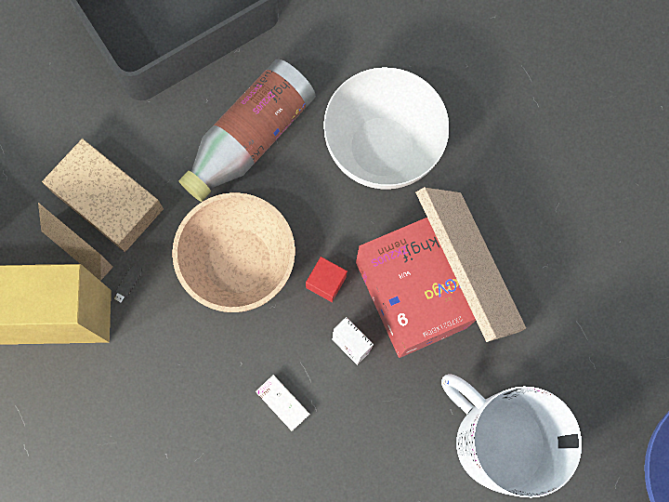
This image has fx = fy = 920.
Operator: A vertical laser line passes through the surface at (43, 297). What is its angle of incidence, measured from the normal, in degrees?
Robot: 0
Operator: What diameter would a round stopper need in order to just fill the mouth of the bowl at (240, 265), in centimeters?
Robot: 10.5
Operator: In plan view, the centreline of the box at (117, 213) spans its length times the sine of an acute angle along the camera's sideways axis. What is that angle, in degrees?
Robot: 56
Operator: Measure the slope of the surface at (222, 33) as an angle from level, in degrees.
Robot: 90
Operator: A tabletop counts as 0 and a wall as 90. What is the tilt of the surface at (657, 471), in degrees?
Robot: 38
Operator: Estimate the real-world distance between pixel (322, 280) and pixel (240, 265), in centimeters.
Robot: 8.7
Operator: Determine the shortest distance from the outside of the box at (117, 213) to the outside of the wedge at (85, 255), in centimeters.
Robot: 1.8
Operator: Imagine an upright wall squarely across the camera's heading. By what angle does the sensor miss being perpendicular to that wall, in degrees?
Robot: 13
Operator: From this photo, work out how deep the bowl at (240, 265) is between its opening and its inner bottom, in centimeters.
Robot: 3.9
